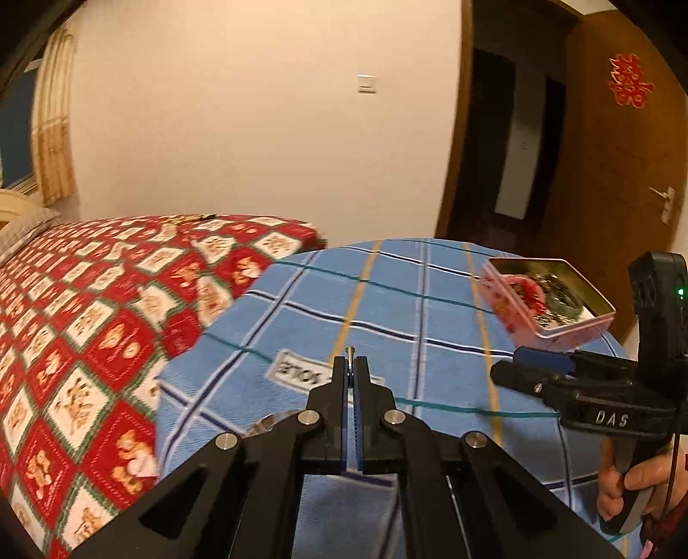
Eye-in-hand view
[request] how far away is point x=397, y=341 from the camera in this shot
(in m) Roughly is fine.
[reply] 0.27 metres
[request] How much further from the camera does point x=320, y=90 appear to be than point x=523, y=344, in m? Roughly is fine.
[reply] 0.76 metres
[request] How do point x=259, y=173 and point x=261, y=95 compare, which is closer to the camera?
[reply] point x=261, y=95
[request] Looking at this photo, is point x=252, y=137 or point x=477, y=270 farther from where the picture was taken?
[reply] point x=252, y=137
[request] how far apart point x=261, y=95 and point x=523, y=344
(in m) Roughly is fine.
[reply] 1.49 metres
